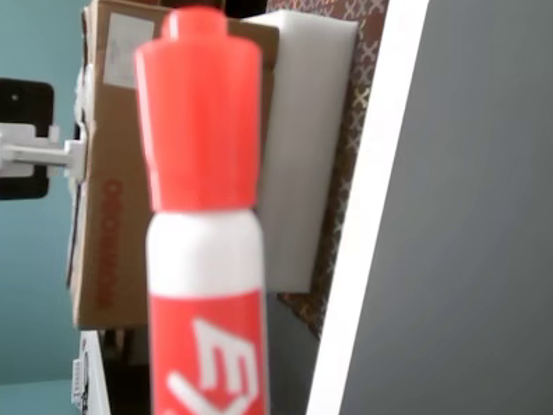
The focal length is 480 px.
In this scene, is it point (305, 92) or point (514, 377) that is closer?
point (514, 377)

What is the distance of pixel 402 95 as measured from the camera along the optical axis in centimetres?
38.9

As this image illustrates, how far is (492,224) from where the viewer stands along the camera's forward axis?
31.3cm

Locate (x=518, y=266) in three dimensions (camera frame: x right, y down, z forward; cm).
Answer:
(13.7, 3.3, 29.5)

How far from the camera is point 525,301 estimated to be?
291 mm

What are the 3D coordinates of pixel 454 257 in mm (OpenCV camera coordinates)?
(118, 33, 340)

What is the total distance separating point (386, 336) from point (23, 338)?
8.646 feet

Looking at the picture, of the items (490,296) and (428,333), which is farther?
(428,333)

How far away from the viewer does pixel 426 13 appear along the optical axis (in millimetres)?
365

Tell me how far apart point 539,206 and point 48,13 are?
2419 mm

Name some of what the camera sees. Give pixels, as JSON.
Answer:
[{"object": "red marker", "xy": [201, 271]}]

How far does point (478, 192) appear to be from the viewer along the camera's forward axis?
1.056 feet

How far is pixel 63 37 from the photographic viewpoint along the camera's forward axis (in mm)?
2216

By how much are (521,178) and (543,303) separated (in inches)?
2.77

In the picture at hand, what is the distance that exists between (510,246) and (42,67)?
7.850ft

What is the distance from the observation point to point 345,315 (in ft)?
1.506

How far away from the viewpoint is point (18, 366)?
254.8cm

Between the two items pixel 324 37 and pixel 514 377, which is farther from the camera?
pixel 324 37
